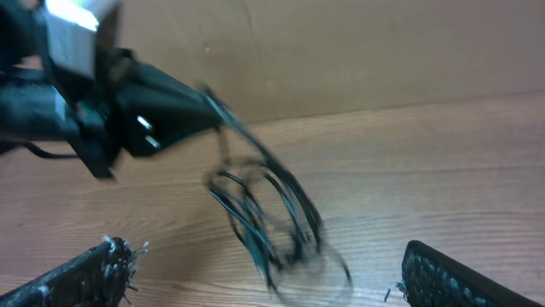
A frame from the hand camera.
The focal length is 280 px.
Answer this for the image: the point at (x=381, y=43) closer to the camera than the point at (x=94, y=114)? Write 1 for yes and 0 for no.
=> 0
Compute the depth of the point at (x=114, y=218) in camera coordinates. Round it. Spell it out.
=> Twenty-five inches
What's the camera depth reading for the point at (x=137, y=37)? Round it. Spell it out.
=> Twenty-one inches
